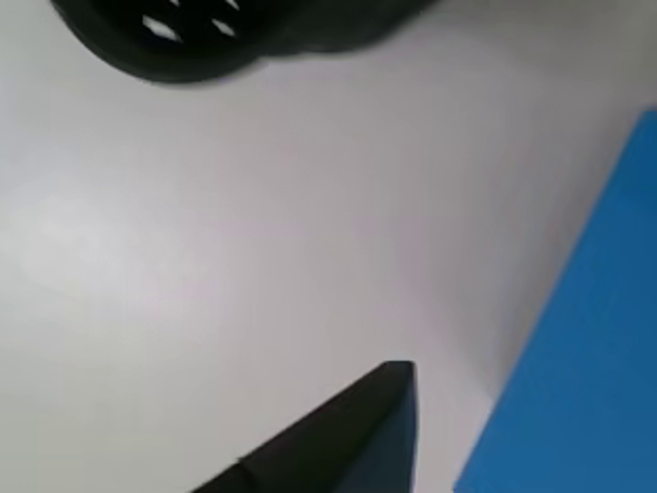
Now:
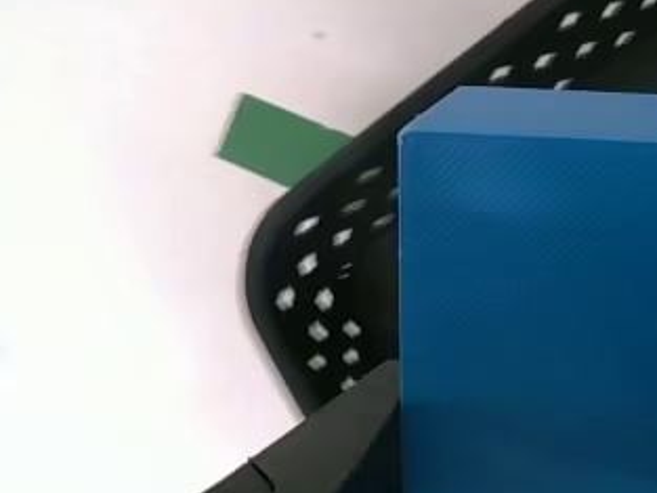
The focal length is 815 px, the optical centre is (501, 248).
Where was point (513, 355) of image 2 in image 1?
moved
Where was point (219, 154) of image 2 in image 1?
out of view
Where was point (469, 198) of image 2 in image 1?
moved
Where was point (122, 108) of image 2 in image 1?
out of view
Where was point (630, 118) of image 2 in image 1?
moved
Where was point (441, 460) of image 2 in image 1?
moved
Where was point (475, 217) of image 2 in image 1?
moved
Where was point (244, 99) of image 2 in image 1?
out of view
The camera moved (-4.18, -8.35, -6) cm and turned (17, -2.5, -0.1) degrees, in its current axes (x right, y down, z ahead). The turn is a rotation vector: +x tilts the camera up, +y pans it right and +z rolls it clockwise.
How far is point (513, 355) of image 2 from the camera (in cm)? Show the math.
Same point in image 1: it moved, so can't triangulate
Depth by eye ≈ 8.3 cm
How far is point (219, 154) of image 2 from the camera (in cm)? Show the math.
Same point in image 1: out of view, so can't triangulate
Depth by eye ≈ 28.7 cm
